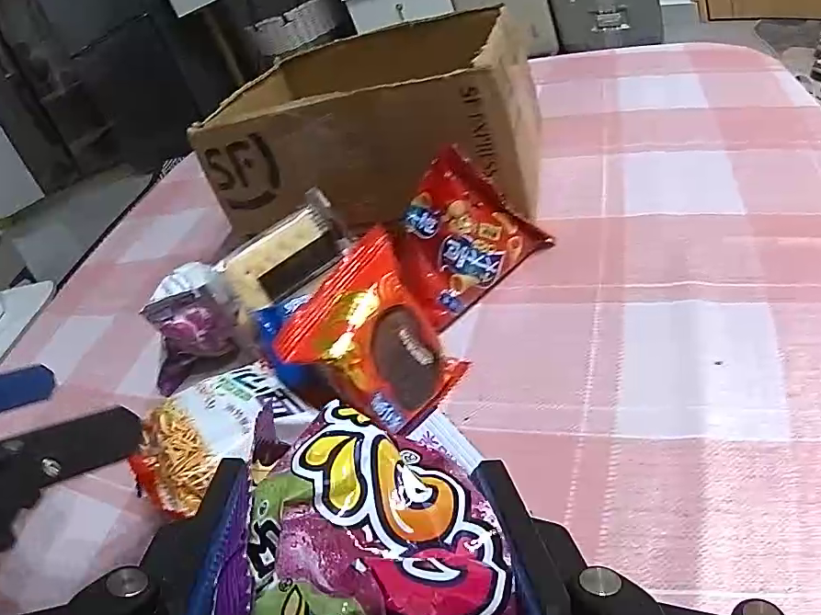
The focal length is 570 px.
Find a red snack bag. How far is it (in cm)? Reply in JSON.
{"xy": [460, 243], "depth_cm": 30.4}
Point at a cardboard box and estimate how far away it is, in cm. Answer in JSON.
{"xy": [352, 118], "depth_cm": 33.1}
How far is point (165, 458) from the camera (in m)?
0.23
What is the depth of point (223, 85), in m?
2.52
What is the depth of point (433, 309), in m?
0.31
